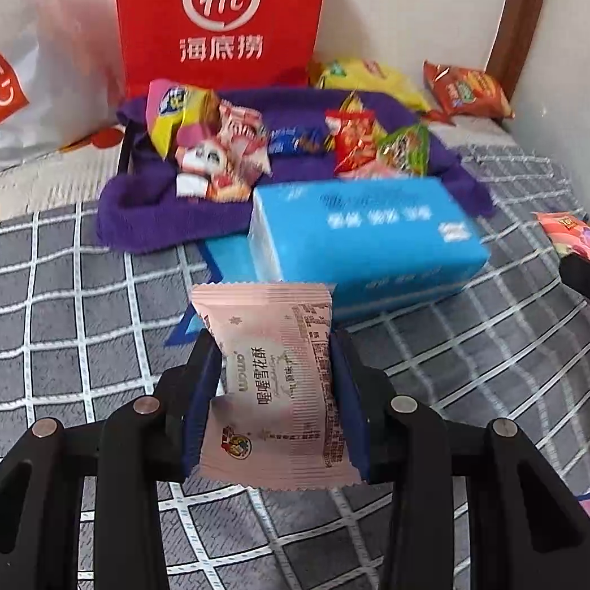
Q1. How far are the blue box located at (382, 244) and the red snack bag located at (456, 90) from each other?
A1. Roughly 46.0 cm

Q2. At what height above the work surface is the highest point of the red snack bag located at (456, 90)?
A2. Roughly 5.8 cm

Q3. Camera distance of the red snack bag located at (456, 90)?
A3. Roughly 48.6 cm

